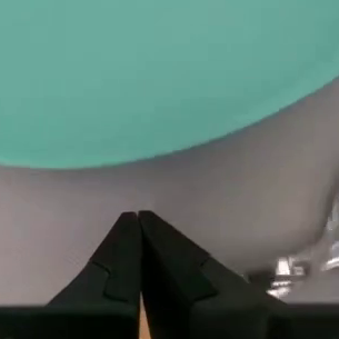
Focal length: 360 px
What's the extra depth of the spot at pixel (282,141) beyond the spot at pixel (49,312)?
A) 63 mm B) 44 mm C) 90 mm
C
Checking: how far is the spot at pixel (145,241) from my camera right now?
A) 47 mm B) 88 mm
B
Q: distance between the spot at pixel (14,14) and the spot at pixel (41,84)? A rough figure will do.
29 mm
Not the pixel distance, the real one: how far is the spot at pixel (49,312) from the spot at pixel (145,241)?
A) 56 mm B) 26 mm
A
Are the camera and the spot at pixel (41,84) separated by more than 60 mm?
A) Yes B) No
A
